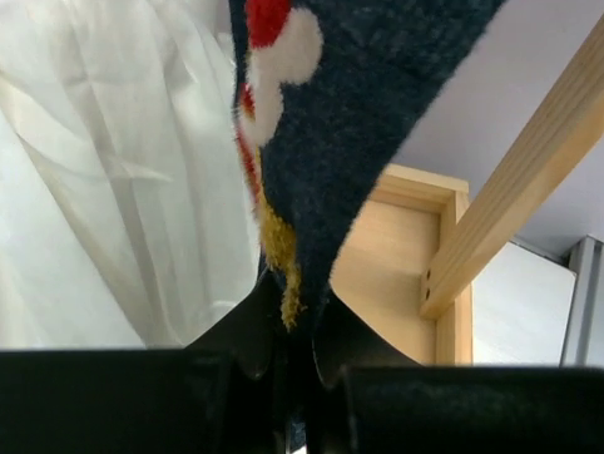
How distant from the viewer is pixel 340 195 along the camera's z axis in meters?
0.069

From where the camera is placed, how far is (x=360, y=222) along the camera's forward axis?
0.511 meters

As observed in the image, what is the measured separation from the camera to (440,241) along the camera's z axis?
1.660ft

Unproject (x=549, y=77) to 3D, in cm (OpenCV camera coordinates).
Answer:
(22.1, -13.4, 43.3)

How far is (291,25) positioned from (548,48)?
432mm

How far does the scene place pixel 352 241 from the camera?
49.7 centimetres

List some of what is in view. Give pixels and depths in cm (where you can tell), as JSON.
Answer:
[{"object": "white cloth", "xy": [73, 153]}, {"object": "navy sock", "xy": [386, 90], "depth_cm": 5.7}]

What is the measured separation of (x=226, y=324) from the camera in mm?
93

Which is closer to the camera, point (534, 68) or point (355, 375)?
point (355, 375)

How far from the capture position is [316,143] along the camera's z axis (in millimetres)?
67

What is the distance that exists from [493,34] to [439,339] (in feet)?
0.898

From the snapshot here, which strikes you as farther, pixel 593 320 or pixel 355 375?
pixel 593 320

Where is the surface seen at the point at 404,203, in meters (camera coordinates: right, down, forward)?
(0.108, -0.025, 0.523)

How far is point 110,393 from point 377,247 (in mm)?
473

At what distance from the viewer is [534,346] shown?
472 millimetres

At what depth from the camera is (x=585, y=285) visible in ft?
1.688

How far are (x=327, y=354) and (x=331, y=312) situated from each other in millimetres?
21

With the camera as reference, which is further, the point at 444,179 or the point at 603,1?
the point at 444,179
